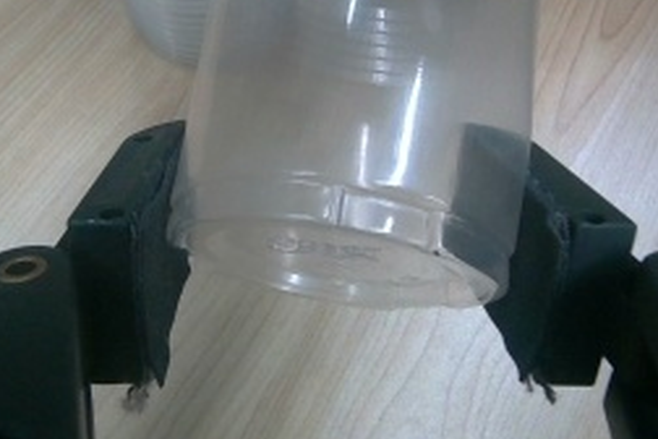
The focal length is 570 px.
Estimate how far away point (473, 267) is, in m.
0.074
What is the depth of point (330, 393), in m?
0.185
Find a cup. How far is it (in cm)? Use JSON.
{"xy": [351, 181], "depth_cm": 7.1}
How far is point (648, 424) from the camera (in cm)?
6.4
